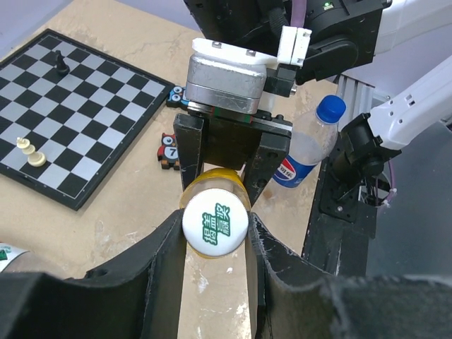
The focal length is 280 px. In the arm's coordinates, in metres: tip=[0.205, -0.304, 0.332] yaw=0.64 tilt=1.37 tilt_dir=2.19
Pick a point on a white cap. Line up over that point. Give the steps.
White cap: at (215, 215)
Where the gripper would land: (215, 217)
Gap right in the picture ~ -0.001 m
Gap up in the picture ~ -0.010 m
Picture right, in the arm's axes = (cos(yaw), sin(yaw)) = (cos(0.64), sin(0.64)) = (0.802, 0.597)
Picture up, in the arm's axes = (-sin(yaw), cos(yaw)) = (-0.597, 0.802)
Move = gap right * picture right + gap up * picture up = -0.001 * (0.802, 0.597) + (-0.010) * (-0.597, 0.802) = (0.005, -0.009) m
Goal = tip + move = (0.205, -0.304) + (0.005, -0.009) = (0.210, -0.313) m
Distance to move = sqrt(0.005**2 + (-0.009)**2) = 0.010 m
Lined up to begin with (within 0.02 m)? 0.010 < 0.02, so yes
